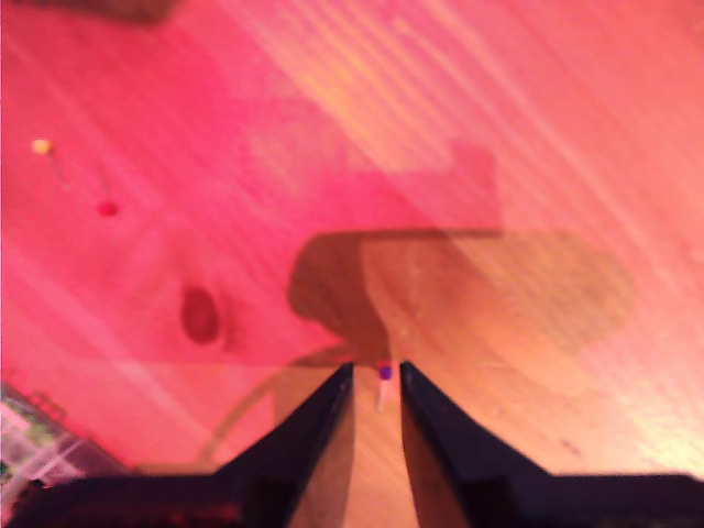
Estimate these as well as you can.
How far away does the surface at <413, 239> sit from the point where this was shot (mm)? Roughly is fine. 135
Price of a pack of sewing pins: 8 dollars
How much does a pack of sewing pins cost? A pack of sewing pins costs 8 dollars.
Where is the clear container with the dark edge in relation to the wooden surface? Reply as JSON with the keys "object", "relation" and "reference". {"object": "clear container", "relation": "on", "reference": "wooden surface"}
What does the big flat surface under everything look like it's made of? It looks like it's made of wood.
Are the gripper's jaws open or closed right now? The gripper's jaws are open.
